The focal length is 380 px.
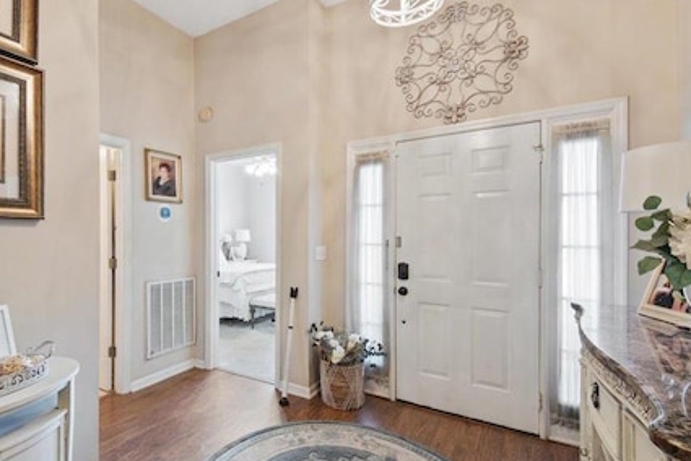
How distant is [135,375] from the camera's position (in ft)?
9.65

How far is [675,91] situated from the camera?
8.22 ft

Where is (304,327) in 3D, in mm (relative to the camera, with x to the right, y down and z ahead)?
(-374, 825, 3125)

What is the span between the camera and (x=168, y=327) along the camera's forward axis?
3265 mm

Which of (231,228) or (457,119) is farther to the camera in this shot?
(231,228)

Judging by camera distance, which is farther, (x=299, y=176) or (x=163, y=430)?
(x=299, y=176)

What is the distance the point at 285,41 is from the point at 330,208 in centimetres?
149

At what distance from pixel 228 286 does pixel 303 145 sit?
3.02 metres

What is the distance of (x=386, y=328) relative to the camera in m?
3.16

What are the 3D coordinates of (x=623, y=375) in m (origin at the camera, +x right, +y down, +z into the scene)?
(0.64, 0.35, 1.00)

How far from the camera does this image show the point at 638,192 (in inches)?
68.5

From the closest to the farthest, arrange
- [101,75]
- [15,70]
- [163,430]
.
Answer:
[15,70] < [163,430] < [101,75]

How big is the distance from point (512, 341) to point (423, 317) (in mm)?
602

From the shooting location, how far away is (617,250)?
8.41 ft

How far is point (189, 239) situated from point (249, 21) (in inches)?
82.9

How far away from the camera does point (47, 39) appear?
1625mm

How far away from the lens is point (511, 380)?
274 centimetres

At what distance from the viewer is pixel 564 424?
8.61ft

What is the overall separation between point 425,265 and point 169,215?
231 centimetres

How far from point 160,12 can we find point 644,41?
3550mm

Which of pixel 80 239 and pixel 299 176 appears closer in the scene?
pixel 80 239

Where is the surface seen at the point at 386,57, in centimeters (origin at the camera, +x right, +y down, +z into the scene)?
(28, -138, 322)

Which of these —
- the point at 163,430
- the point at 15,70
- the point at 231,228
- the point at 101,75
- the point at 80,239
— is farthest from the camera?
the point at 231,228
